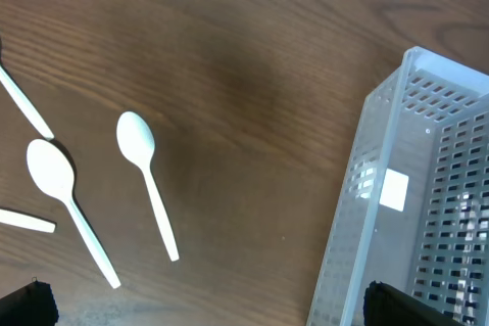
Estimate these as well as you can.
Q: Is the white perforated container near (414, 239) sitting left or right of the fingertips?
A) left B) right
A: B
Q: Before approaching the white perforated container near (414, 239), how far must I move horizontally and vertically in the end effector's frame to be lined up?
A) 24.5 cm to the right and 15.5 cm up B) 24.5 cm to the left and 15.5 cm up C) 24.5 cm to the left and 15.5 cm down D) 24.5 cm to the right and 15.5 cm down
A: D
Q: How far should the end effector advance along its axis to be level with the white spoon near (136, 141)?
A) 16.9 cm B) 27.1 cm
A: B
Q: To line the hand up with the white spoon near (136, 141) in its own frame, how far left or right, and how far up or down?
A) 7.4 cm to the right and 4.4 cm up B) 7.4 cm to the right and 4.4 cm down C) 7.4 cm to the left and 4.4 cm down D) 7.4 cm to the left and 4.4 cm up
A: C
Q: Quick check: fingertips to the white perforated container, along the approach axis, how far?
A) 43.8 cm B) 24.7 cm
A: B
